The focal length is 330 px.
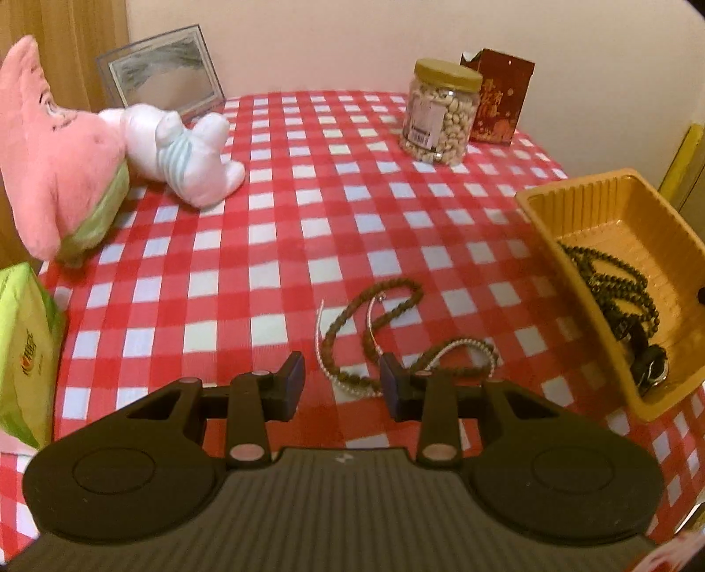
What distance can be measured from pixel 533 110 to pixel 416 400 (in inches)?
35.50

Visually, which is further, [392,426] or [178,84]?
[178,84]

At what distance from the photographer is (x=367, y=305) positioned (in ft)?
0.878

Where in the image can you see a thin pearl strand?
(369, 317)

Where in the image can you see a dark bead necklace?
(616, 282)

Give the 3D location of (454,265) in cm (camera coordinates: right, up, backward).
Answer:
(10.8, 1.4, -30.3)

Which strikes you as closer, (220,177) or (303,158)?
(220,177)

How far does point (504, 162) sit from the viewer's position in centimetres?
45.6

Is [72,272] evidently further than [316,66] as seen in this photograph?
No

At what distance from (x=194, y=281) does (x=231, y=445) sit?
0.773 ft

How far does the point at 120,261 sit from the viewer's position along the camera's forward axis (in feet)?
0.908

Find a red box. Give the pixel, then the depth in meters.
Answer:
(499, 98), 0.424 meters

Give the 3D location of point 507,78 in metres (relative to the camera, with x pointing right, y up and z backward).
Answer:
(0.259, 0.317, -0.394)

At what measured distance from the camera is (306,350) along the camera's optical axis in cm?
23.7

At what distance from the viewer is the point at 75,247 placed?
0.784 feet

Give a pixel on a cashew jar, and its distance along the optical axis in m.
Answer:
(441, 111), 0.365 m

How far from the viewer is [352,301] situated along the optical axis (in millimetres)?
268

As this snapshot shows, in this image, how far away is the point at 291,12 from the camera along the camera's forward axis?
45.9 cm

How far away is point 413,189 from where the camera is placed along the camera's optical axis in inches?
14.89

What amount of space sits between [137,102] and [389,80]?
49.5cm

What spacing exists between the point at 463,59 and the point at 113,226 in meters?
0.560

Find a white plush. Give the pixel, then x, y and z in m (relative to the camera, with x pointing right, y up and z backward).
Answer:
[184, 154], at (-0.146, 0.117, -0.264)

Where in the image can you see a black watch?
(653, 365)
